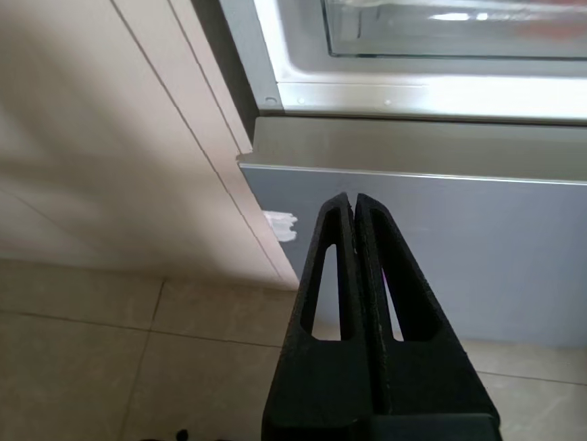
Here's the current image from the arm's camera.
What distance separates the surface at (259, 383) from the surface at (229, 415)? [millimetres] Best guess: 109 millimetres.
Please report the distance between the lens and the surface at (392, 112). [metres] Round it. Approximately 0.44 metres.
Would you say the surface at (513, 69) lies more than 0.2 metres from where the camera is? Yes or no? yes
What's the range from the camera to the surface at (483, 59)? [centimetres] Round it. It's about 39 centimetres away.
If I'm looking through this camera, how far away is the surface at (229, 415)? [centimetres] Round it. 112 centimetres.
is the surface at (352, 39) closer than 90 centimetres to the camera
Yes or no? yes
